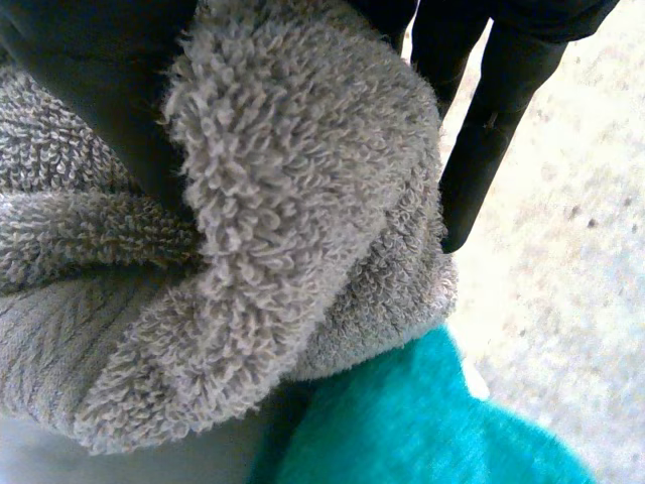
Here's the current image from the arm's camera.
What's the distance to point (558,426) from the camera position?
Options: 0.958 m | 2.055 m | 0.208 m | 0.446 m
0.446 m
